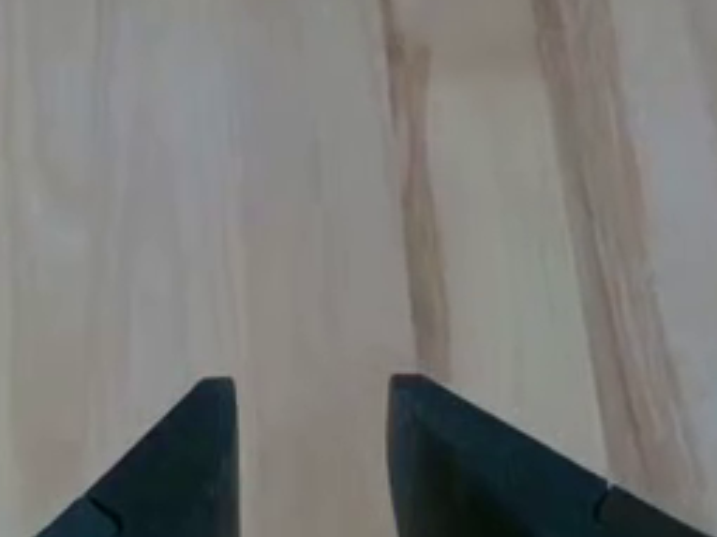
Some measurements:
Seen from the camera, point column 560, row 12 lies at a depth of 11.9 inches.
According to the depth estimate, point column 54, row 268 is 10.5 inches from the camera.
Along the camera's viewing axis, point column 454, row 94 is 11.5 inches out.
